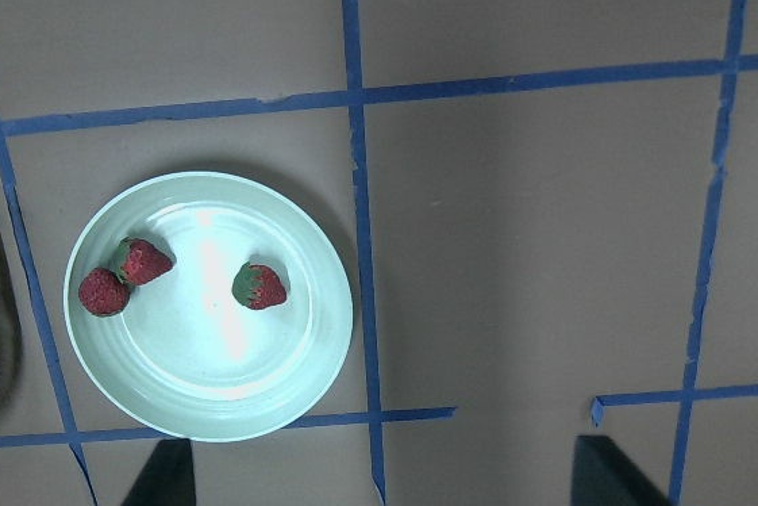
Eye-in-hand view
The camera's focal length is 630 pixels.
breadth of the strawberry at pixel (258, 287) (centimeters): 3.3
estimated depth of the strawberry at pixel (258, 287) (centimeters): 41.7
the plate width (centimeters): 19.6
